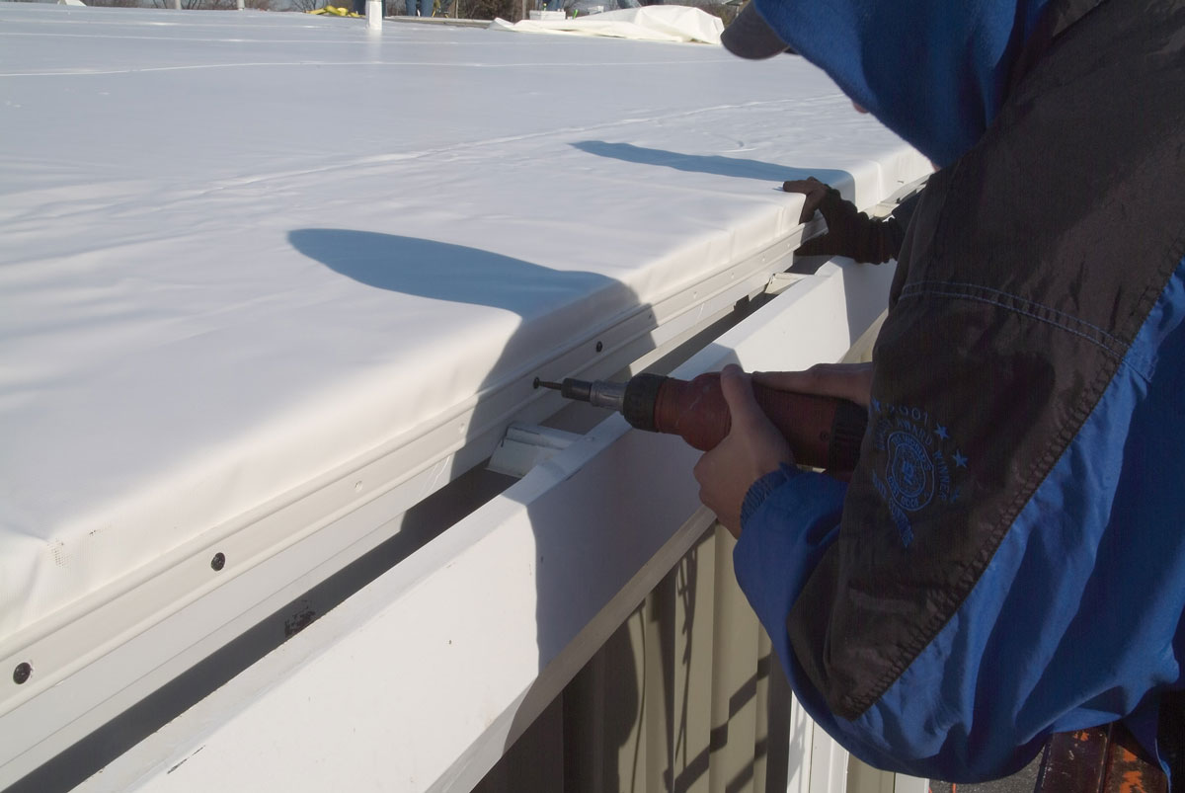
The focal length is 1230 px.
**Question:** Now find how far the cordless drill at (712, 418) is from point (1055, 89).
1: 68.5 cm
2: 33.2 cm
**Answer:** 2

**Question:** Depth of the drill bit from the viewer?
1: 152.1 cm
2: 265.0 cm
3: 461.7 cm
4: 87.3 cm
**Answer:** 4

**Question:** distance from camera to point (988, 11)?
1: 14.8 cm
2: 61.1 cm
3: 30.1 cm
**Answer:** 2

